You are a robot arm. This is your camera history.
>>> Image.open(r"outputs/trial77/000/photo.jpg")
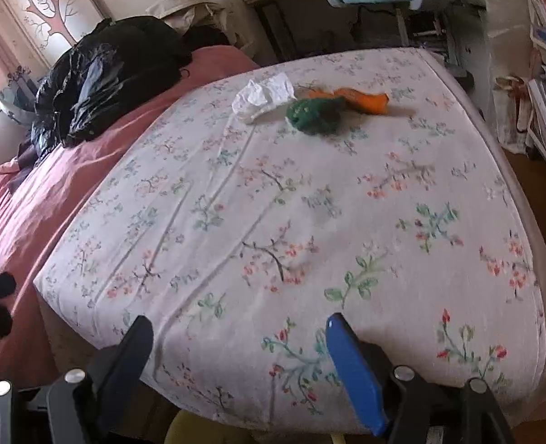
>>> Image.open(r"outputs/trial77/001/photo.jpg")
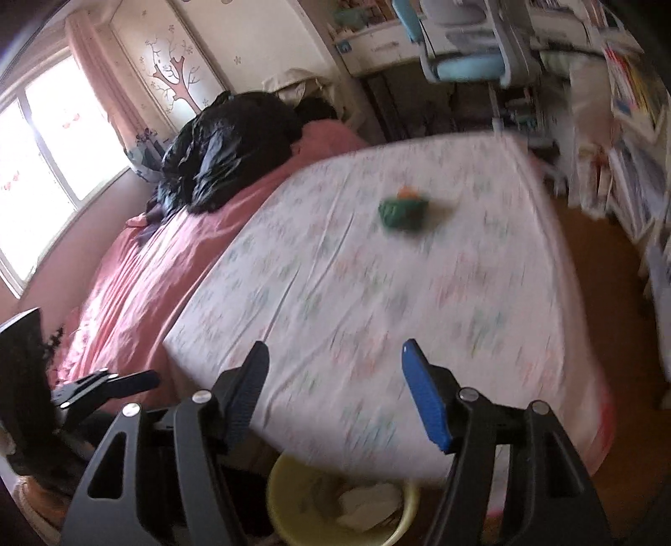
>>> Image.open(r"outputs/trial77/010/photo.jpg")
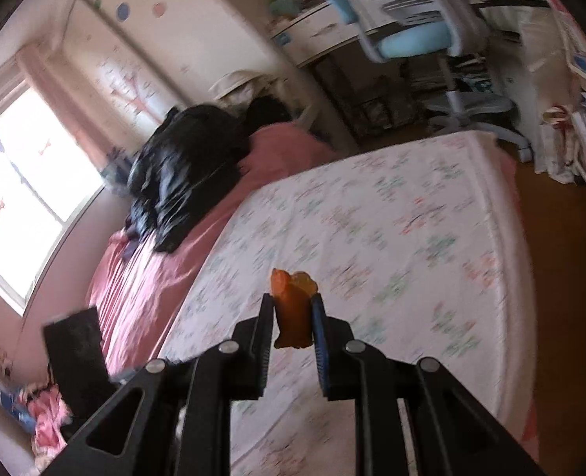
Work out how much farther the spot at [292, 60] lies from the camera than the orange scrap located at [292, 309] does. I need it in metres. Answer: 0.782 m
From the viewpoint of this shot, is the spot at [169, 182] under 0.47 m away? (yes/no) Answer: no
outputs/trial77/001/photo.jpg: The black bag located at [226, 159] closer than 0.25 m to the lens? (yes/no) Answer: no
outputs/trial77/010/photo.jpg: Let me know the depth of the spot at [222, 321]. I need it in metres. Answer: 0.328 m
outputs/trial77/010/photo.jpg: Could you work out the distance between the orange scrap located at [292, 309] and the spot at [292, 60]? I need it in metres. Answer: 1.155 m
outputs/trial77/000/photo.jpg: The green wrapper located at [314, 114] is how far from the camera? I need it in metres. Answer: 0.244 m
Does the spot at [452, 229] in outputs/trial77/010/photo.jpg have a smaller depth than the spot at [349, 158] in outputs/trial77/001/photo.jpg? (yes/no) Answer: yes
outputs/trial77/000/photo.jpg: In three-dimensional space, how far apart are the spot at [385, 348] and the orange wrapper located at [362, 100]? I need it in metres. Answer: 0.233 m
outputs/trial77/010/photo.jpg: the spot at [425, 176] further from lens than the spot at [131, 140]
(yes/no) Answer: no
